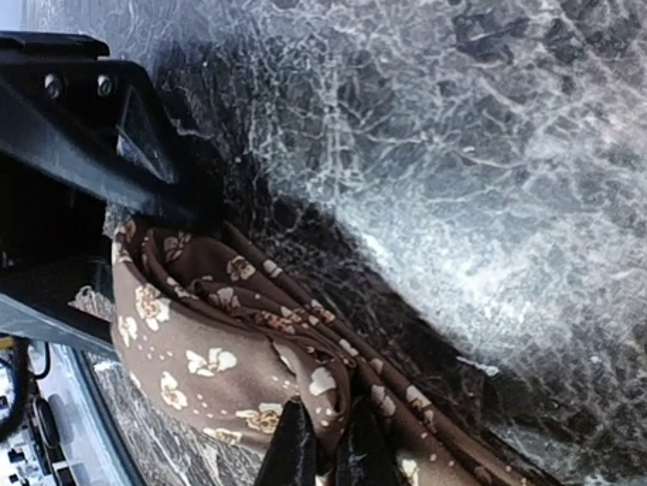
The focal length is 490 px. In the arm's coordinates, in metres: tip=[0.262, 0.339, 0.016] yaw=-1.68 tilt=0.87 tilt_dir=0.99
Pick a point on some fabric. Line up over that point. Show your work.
Fabric: pixel (221, 336)
Where the gripper would land: (355, 404)
Gap right in the image: about -0.010 m
Gap up in the image: about 0.022 m
Image right, in the arm's axes = (cos(yaw), sin(yaw)) = (cos(-1.68), sin(-1.68)) = (-0.109, -0.994)
Image up, in the arm's axes = (-sin(yaw), cos(yaw)) = (0.994, -0.109)
Move = gap right * image right + gap up * image up = -0.010 * (-0.109, -0.994) + 0.022 * (0.994, -0.109) = (0.023, 0.008) m
Goal = tip + move = (0.262, 0.339) + (0.023, 0.008) = (0.285, 0.347) m
Distance to move = sqrt(0.023^2 + 0.008^2) = 0.024 m
Lined up before the move (within 0.02 m)? 0.024 >= 0.02, so no
